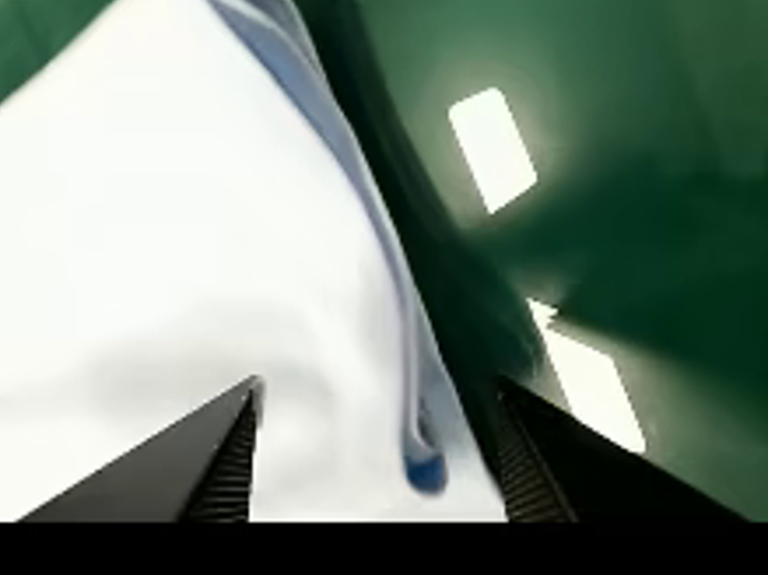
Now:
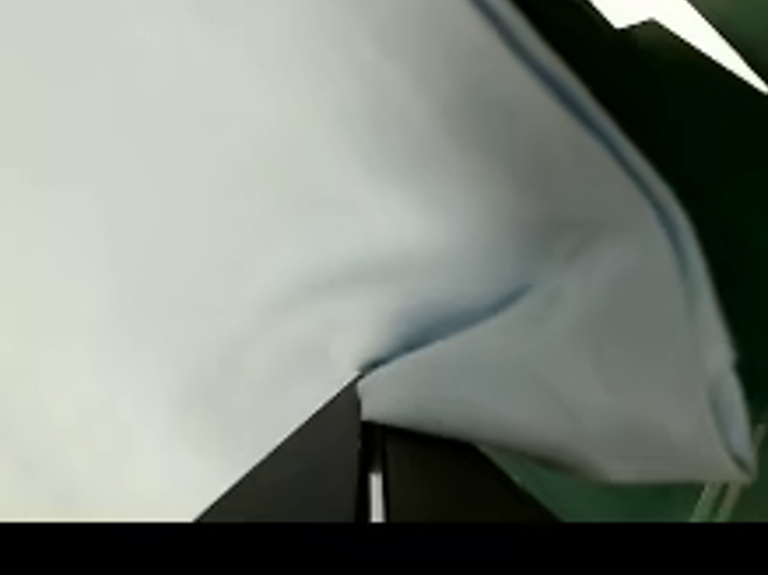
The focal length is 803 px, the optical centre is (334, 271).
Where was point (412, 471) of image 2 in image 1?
on the gripper
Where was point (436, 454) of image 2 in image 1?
on the gripper
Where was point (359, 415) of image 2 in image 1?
on the gripper
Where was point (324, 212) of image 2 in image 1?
out of view
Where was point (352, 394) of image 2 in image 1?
on the gripper
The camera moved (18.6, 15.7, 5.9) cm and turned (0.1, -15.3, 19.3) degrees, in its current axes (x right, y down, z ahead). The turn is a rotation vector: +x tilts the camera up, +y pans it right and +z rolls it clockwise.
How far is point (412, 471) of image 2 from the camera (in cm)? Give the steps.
Match in image 1: it moves with the camera, so can't triangulate
Depth by eye ≈ 12.0 cm
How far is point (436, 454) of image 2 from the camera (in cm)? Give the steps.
Match in image 1: it moves with the camera, so can't triangulate
Depth by eye ≈ 12.5 cm
